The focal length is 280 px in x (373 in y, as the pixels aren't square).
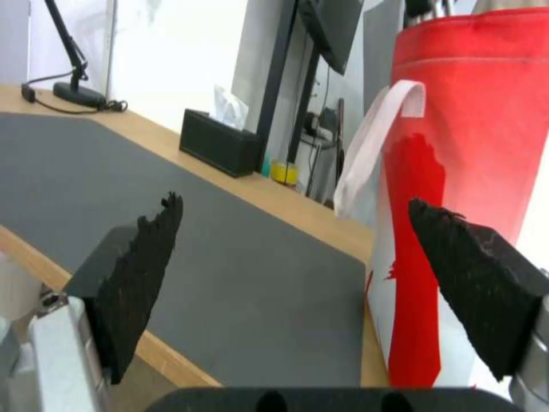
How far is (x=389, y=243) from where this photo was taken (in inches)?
11.70

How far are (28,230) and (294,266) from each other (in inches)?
15.32

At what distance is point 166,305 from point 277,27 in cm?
98.1

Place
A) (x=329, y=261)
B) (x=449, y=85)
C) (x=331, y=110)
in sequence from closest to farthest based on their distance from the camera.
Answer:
(x=449, y=85) < (x=329, y=261) < (x=331, y=110)

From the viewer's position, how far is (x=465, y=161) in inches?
8.67

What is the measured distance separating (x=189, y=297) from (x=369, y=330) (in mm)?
275

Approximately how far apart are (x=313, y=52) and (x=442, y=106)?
4.209 ft

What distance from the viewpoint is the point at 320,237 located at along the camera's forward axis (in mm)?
661

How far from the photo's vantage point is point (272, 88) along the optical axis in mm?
1052

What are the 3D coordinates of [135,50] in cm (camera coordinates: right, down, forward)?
(-53.6, -43.9, 104.2)

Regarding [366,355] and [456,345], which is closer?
[456,345]

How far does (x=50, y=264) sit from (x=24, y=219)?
87mm

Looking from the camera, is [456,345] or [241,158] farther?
[241,158]

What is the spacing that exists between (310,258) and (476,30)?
393 millimetres

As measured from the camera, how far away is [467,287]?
0.097 meters

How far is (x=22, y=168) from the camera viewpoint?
0.453m

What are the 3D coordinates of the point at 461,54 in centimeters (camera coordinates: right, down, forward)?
(14.8, -9.0, 21.9)

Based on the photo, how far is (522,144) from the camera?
0.207 meters

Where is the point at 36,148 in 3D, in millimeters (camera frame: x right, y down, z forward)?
(-466, -81, 529)

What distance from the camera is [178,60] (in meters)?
0.984

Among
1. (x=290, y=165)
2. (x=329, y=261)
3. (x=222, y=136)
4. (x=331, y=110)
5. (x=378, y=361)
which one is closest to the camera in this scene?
(x=378, y=361)

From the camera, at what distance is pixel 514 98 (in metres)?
0.205
